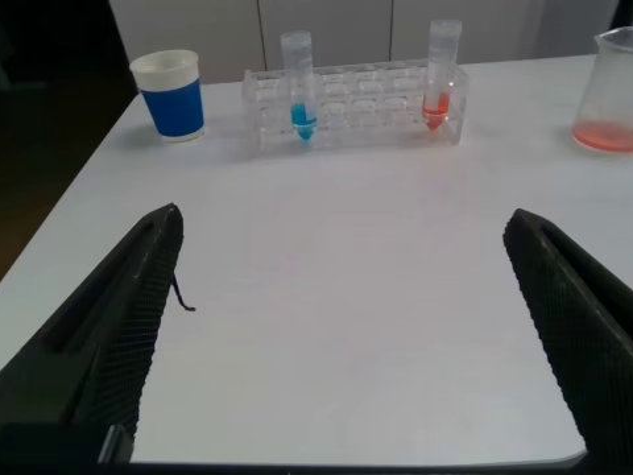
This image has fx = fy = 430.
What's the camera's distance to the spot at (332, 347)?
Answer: 29.0 centimeters
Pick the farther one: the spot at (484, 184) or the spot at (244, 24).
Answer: the spot at (244, 24)
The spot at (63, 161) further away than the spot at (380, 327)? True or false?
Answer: true
